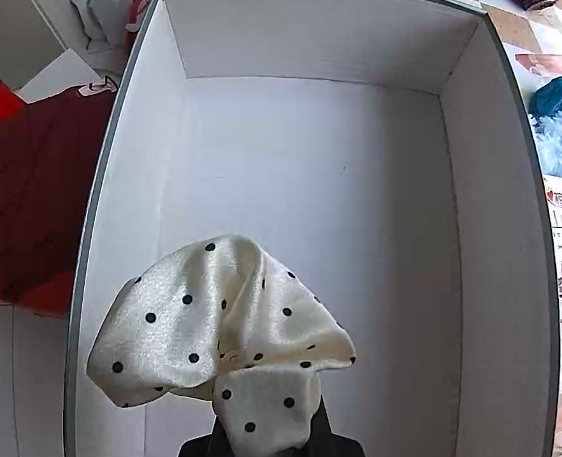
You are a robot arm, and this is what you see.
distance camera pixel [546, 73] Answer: The camera is 0.320 m from pixel [546, 73].
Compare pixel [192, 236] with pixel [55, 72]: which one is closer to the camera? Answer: Pixel [192, 236], I think.
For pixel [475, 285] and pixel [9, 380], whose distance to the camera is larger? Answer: Pixel [9, 380].
